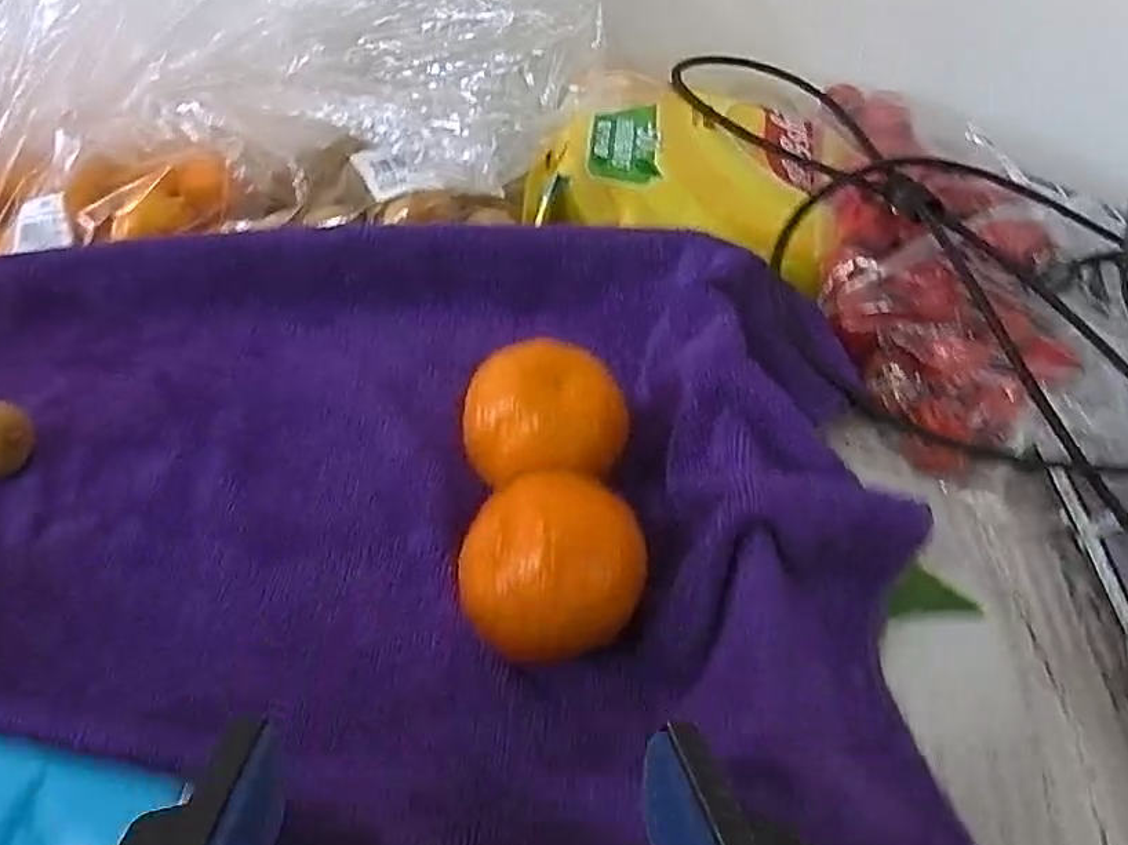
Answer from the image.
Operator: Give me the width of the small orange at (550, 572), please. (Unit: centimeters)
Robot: 4.3 cm.
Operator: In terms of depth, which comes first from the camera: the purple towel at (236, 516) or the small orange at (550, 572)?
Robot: The small orange.
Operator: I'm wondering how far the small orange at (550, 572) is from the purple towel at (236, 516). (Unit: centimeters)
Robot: 10.5 cm.
